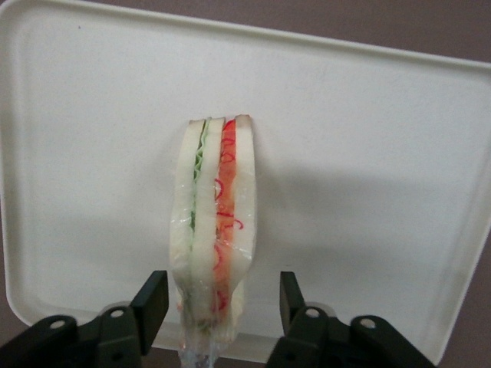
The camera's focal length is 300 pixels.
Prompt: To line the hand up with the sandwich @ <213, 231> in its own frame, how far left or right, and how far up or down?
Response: left by 0.7 centimetres / up by 2.6 centimetres

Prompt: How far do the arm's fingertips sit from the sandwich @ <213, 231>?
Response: 3.0 centimetres

